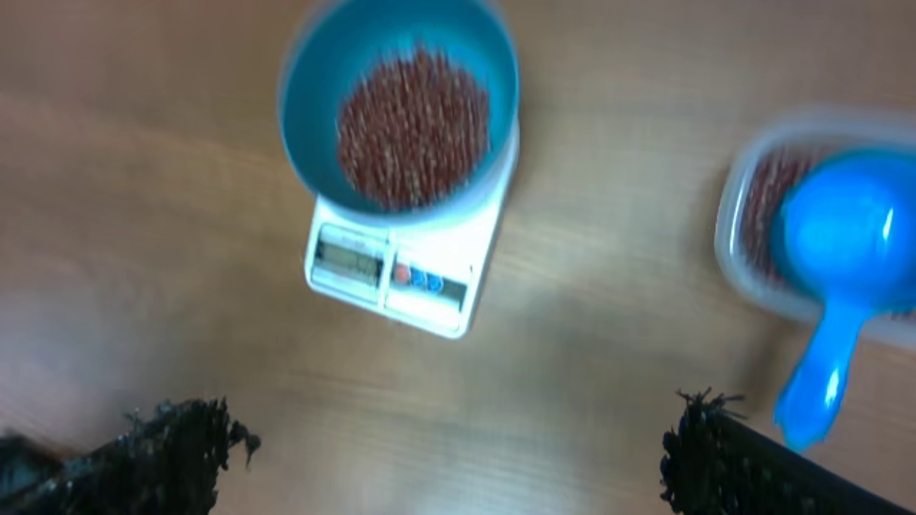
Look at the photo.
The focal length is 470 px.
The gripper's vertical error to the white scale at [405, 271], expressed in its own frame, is 10.1 centimetres down.
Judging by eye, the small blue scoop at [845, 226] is 29.4 centimetres from the camera.
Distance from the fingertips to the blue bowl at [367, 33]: 32.8 centimetres.
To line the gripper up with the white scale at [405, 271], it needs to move 4.2 centimetres left.
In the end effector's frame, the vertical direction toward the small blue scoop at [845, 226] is down.
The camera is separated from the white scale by 38.6 centimetres.
